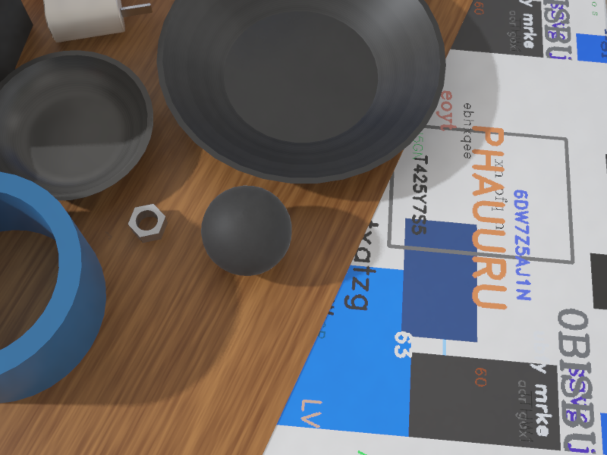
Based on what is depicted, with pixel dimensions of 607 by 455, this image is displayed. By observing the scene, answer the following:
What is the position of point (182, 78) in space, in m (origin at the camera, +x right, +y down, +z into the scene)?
(-0.063, -0.078, 0.384)

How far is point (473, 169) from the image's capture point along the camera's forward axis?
389 mm

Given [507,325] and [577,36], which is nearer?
[507,325]

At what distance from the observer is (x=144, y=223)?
1.220 feet

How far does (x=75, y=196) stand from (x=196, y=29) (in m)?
0.114

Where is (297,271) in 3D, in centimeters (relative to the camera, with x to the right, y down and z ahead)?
(-0.3, 2.2, 36.5)

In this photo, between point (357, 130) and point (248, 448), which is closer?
point (248, 448)

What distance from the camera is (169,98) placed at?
0.372 meters

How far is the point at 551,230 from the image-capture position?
37.8 cm

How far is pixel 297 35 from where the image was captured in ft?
1.352

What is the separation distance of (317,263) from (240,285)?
0.039m

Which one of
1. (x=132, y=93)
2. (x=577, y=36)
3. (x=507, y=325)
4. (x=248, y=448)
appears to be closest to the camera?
(x=248, y=448)

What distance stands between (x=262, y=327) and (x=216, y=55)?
0.152 m

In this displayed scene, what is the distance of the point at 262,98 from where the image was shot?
396 mm

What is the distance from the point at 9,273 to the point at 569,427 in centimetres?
27.6

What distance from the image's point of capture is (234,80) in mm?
400

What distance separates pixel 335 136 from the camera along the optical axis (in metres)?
0.389
